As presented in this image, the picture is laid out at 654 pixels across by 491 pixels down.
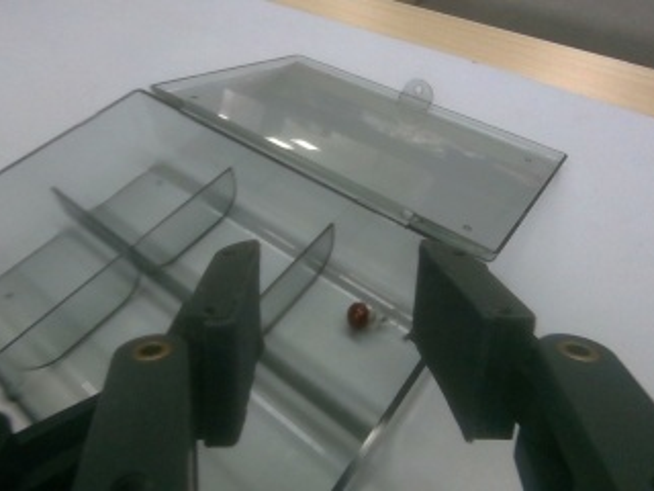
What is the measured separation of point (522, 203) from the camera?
8.94 inches

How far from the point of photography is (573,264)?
0.205 metres

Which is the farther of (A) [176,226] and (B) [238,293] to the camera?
(A) [176,226]

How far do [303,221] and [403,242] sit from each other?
48 millimetres

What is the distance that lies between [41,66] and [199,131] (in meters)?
0.194

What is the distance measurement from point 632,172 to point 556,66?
0.493 ft

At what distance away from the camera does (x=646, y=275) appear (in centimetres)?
20.2

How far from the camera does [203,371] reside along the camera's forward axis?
0.229 ft

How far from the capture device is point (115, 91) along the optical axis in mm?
288

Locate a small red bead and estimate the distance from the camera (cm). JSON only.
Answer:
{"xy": [360, 316], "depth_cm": 17.8}

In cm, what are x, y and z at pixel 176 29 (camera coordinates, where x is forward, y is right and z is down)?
(33.5, -11.7, -16.7)

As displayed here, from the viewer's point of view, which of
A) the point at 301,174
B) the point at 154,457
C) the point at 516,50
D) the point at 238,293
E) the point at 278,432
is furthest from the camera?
the point at 516,50

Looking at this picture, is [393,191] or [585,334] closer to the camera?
[585,334]

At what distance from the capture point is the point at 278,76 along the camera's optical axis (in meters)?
0.296

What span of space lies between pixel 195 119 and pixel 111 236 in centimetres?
6.5

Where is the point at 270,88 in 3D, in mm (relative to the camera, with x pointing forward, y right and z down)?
(287, -37, -102)

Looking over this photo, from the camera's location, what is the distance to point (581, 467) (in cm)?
5.5

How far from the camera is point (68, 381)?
166 millimetres
